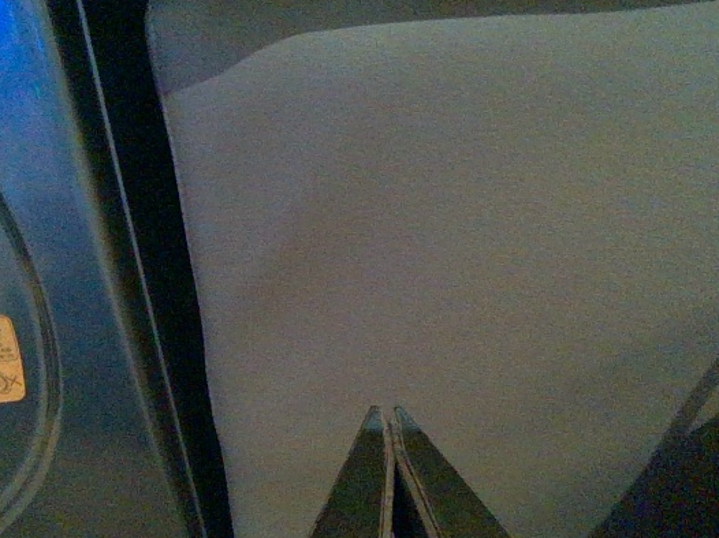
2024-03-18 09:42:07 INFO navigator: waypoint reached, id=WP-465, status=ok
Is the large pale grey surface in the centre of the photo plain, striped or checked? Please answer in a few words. Plain, without a pattern
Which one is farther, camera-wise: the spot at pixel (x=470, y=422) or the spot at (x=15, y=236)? My answer is the spot at pixel (x=470, y=422).
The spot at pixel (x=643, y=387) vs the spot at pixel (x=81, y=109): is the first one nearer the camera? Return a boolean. False
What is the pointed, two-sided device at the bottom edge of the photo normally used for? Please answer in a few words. Gripping and holding objects
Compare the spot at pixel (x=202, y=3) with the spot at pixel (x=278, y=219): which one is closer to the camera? It looks like the spot at pixel (x=202, y=3) is nearer.
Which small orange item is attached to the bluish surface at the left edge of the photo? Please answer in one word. Label
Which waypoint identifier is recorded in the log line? The recorded waypoint identifier is WP-465.
